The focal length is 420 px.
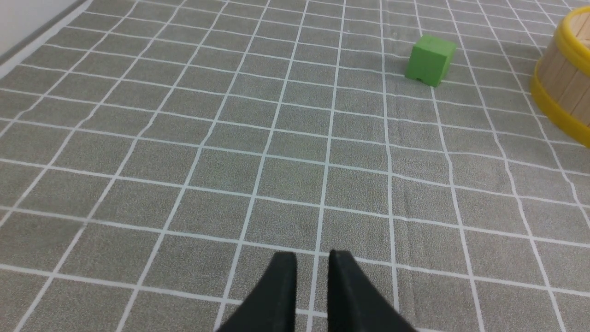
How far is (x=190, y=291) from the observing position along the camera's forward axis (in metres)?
0.23

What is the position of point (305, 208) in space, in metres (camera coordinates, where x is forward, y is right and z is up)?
(0.285, 0.005, -0.025)

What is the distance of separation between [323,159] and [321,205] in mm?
48

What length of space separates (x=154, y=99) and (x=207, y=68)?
0.07 metres

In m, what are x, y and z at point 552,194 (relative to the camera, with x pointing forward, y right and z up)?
(0.320, 0.195, -0.018)

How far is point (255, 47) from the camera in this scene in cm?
44.5

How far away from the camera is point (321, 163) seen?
12.58 inches

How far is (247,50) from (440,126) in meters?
0.21

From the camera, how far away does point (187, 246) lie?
0.827 ft

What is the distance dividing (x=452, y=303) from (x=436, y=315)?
0.01 metres

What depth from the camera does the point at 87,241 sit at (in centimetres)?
24.8

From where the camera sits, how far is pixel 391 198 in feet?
0.98

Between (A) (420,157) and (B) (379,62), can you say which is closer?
(A) (420,157)

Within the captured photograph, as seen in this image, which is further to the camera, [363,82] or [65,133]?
[363,82]

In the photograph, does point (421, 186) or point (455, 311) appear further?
point (421, 186)

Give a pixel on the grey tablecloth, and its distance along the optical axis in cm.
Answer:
[258, 138], 33.4 cm

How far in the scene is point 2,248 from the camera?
23.8 centimetres

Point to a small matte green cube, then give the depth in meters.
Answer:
[430, 60], 0.409 meters

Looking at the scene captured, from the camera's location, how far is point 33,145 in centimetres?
30.3
